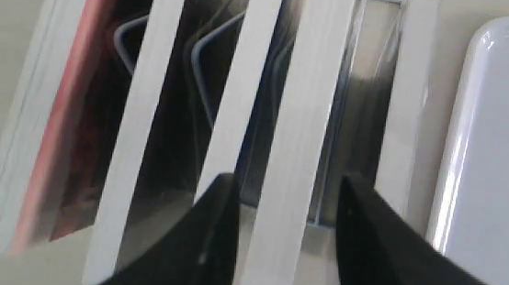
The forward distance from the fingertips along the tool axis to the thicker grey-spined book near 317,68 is 5.4 cm.
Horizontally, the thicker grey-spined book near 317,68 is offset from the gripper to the right.
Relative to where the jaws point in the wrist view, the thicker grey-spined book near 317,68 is 2.1 cm up.
